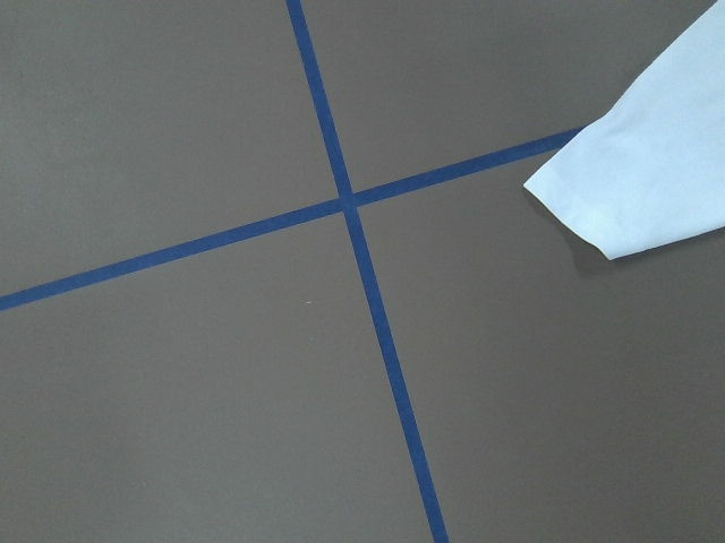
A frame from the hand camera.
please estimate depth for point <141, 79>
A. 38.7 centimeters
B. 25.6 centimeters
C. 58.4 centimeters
A

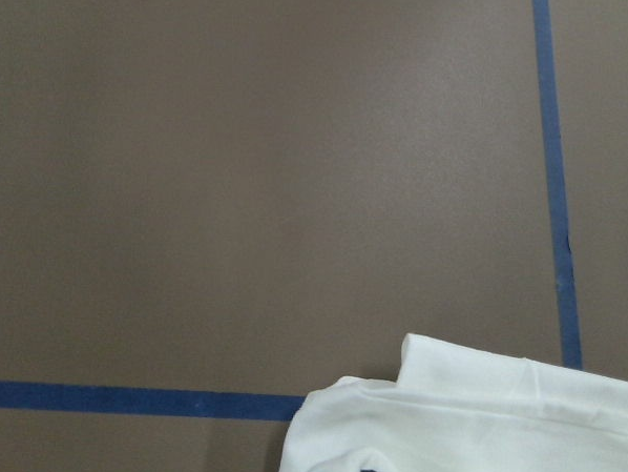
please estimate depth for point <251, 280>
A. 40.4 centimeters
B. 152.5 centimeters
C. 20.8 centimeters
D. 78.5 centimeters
C

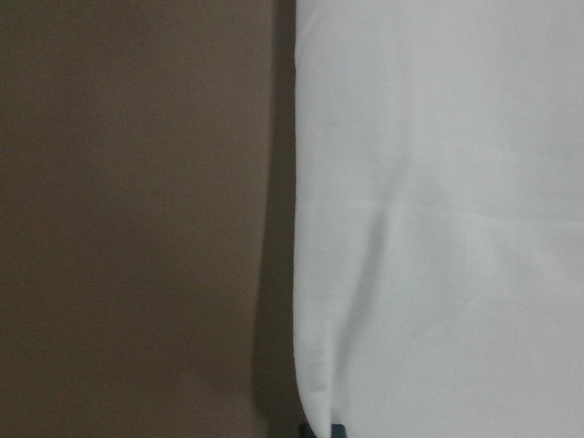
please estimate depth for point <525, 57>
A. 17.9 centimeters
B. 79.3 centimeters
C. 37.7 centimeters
A

